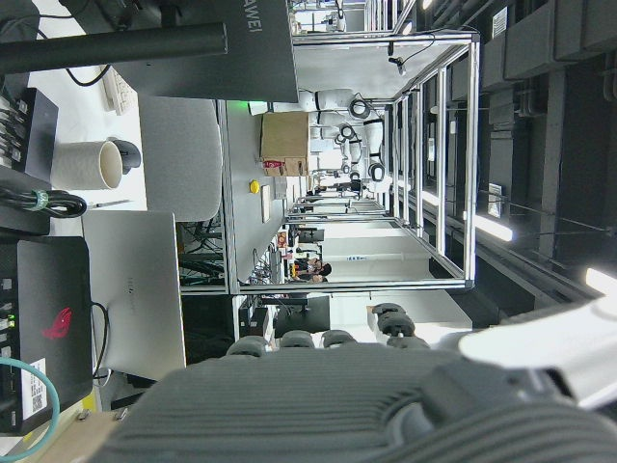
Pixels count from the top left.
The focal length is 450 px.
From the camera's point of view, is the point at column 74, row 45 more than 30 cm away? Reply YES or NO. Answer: YES
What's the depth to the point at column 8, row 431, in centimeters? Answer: About 59.7 cm.
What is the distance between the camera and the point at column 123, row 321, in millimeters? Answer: Looks like 886 mm.
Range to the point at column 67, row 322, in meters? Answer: I'd estimate 0.713 m.
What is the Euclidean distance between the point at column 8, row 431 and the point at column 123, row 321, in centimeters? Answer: 30.5 cm
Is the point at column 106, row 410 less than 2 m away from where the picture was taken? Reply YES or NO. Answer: YES
